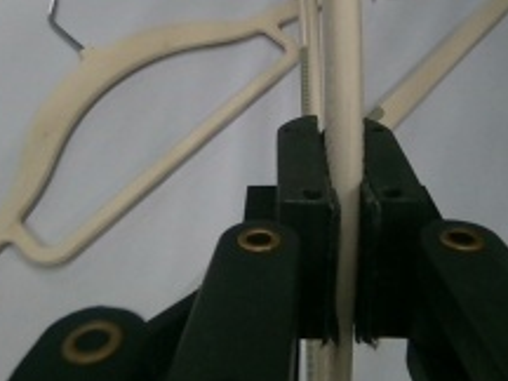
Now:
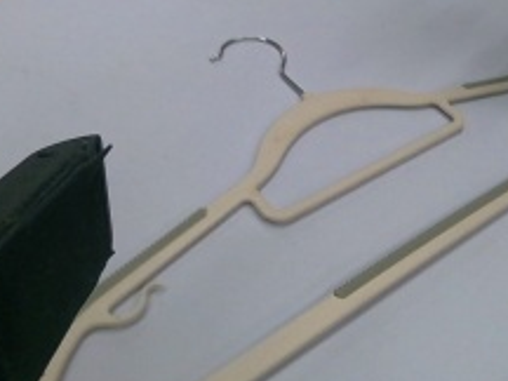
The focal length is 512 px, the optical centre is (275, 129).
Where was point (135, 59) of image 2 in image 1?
out of view
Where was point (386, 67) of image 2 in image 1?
out of view
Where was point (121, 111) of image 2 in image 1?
out of view
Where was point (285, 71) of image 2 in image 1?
[56, 19]
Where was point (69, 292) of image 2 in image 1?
on the gripper
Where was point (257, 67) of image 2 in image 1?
[16, 16]
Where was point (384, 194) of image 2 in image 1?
[199, 181]
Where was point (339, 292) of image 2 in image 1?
hidden
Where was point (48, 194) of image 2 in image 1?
on the gripper
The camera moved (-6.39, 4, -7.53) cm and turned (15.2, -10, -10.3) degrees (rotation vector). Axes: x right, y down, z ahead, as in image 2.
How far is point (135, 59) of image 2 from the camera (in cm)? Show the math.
Same point in image 1: out of view, so can't triangulate
Depth by eye: about 34.8 cm
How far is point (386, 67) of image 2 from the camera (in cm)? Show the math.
Same point in image 1: out of view, so can't triangulate
Depth by eye: about 36.7 cm
